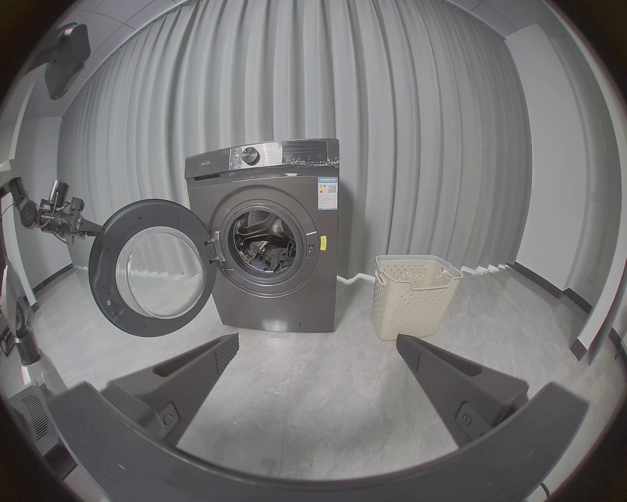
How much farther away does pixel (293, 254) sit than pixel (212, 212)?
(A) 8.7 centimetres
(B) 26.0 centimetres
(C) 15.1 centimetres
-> (C)
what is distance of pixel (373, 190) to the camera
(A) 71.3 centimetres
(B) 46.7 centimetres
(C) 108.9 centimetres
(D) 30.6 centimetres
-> (C)
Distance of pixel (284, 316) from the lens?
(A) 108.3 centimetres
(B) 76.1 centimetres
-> (B)
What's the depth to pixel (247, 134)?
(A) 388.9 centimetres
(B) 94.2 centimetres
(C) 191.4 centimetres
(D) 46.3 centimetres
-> (B)
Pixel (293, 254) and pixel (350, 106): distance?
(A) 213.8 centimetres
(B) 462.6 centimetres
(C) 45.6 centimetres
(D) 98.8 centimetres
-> (D)
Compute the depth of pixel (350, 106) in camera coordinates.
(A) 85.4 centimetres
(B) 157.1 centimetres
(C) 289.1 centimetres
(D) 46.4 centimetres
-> (A)
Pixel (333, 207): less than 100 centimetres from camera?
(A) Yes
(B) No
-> (A)
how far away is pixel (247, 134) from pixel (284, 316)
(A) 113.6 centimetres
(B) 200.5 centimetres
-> (A)
